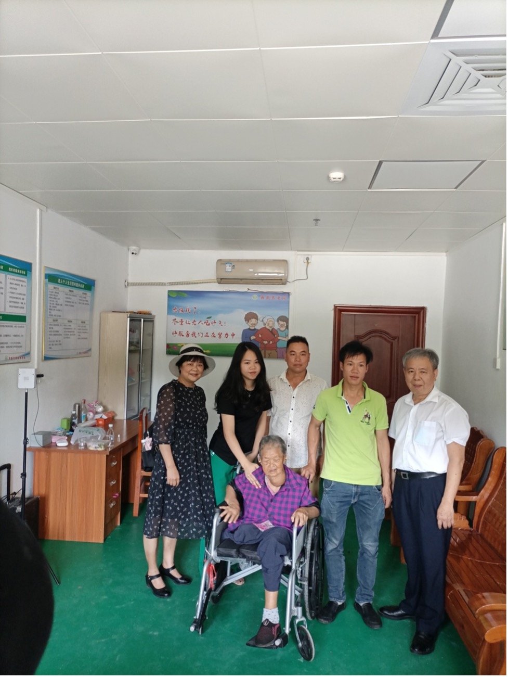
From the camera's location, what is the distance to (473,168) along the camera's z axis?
7.59 ft

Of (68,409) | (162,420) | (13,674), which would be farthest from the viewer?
(68,409)

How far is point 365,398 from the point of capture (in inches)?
93.7

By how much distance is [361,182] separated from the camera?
2.59 m

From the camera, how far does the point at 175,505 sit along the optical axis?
2.60m

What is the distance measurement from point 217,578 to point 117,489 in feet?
4.32

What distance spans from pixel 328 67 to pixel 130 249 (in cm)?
372

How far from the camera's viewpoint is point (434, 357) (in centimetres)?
222

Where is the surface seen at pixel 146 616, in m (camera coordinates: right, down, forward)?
(-0.58, 1.51, 2.35)

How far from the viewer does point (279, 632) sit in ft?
7.04

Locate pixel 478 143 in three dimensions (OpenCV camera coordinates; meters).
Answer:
(1.05, -0.91, 2.03)

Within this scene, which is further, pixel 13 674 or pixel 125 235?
pixel 125 235

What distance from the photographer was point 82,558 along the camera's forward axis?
2.95 metres

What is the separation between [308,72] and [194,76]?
0.41 m

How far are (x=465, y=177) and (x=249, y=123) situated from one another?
133 centimetres

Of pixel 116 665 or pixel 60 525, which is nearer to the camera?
pixel 116 665

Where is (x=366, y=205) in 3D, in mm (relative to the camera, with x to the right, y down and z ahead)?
(794, -936, 3043)

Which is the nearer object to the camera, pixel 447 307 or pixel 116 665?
pixel 116 665

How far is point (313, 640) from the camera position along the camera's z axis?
7.21ft

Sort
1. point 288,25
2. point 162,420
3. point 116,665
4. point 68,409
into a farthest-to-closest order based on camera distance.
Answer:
point 68,409 → point 162,420 → point 116,665 → point 288,25

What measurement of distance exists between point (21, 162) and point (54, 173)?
0.19 meters

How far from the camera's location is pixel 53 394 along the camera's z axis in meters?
3.50

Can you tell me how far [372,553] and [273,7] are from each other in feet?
8.04
